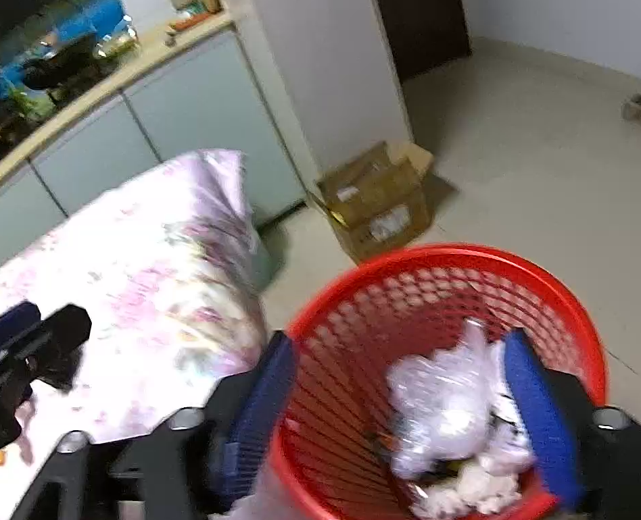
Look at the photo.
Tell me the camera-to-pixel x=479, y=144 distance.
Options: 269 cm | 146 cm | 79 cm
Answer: 146 cm
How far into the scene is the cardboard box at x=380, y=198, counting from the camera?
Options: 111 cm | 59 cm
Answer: 111 cm
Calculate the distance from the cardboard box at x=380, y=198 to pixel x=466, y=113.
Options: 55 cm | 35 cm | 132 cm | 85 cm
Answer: 85 cm
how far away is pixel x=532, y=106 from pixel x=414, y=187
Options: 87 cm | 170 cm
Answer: 87 cm
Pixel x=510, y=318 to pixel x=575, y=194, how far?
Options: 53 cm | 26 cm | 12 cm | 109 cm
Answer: 109 cm
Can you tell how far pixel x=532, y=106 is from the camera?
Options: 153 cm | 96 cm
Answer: 153 cm
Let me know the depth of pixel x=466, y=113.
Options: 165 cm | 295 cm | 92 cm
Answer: 165 cm
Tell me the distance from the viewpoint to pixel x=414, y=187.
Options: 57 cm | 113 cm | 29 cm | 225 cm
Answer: 113 cm
